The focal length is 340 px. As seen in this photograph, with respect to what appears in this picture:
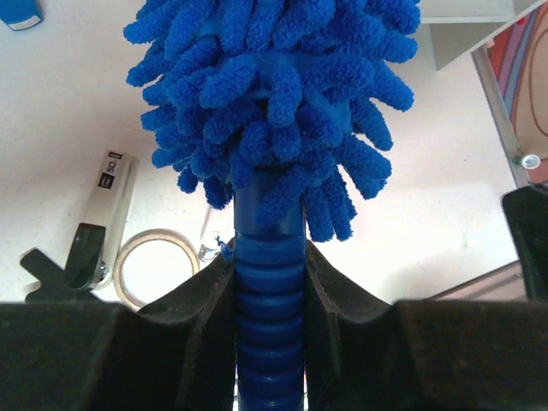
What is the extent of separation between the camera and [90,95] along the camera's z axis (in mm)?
380

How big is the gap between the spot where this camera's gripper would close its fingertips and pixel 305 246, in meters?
0.037

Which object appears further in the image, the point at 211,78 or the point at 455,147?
the point at 455,147

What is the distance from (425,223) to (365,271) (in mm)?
105

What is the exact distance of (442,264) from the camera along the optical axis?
0.441 meters

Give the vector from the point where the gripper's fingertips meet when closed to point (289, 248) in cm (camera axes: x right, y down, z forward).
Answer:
(0.7, -0.4, -4.0)

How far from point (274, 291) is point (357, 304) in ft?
0.116

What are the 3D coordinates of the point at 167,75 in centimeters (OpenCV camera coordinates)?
(-3.4, -4.1, 10.7)

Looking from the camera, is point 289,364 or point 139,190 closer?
point 289,364

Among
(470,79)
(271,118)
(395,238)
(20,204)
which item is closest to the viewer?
(271,118)

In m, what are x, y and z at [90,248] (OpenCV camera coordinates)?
(-0.176, 0.042, 0.320)

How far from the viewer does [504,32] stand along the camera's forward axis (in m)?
0.491

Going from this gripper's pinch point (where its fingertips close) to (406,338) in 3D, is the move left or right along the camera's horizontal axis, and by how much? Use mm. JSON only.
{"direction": "right", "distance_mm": 16}

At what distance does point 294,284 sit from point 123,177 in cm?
29.9

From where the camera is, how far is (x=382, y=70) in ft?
0.340

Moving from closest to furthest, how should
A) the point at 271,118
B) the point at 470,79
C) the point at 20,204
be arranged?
1. the point at 271,118
2. the point at 20,204
3. the point at 470,79

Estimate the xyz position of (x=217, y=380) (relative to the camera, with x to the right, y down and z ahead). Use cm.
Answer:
(-1.3, 4.1, 7.8)

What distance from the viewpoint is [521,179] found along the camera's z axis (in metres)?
0.470

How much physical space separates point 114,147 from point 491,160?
0.491m

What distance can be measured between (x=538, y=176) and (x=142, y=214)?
548mm

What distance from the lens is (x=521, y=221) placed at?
126 millimetres

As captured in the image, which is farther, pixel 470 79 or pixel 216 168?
pixel 470 79

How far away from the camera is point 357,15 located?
92 millimetres

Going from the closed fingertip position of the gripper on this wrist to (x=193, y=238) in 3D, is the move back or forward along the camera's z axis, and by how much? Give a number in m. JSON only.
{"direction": "forward", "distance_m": 0.240}

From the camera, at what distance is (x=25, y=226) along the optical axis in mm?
361

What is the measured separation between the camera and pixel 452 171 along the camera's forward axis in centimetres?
45.1

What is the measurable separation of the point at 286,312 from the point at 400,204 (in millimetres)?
367
